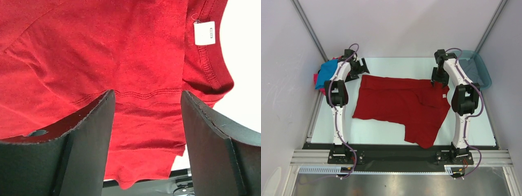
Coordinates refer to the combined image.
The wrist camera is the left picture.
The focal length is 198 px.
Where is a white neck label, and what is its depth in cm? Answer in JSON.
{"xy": [205, 33], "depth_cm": 22.1}
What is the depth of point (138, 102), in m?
0.258
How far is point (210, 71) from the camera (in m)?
0.251
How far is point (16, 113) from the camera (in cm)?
27.8
